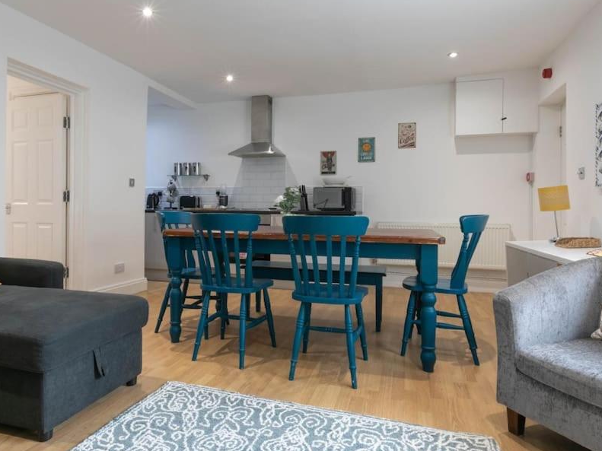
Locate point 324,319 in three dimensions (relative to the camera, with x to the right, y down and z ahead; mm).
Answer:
(201, 828, 3591)

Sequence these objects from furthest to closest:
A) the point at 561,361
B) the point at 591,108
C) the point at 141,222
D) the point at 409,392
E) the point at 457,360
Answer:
1. the point at 141,222
2. the point at 591,108
3. the point at 457,360
4. the point at 409,392
5. the point at 561,361

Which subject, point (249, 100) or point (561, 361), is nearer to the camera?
point (561, 361)

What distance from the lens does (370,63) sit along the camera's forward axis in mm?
4350

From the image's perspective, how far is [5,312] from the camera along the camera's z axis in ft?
5.70

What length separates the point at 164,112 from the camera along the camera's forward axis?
19.7 feet

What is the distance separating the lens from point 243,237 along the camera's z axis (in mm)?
2687

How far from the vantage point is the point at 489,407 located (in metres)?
2.09

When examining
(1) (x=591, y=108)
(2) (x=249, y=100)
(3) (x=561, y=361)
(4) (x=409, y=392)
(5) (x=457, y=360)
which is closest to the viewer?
(3) (x=561, y=361)

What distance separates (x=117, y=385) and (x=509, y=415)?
6.10 feet

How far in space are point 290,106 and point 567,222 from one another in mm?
3578

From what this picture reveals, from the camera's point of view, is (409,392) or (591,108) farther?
(591,108)

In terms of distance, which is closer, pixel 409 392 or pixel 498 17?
pixel 409 392

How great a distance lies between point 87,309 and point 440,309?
3.33 metres

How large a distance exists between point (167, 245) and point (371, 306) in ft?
7.35

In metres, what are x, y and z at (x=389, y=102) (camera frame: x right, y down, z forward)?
(1.16, -1.64, 5.34)

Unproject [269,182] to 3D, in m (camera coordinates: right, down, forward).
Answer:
(-0.46, -0.63, 5.71)

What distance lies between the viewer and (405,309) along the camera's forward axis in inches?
160

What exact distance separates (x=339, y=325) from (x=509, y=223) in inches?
114

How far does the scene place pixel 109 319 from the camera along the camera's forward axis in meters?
1.91

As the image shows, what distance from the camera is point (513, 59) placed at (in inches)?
173

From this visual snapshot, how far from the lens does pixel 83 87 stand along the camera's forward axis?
3.78 meters

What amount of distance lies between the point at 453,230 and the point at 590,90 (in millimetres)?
2124
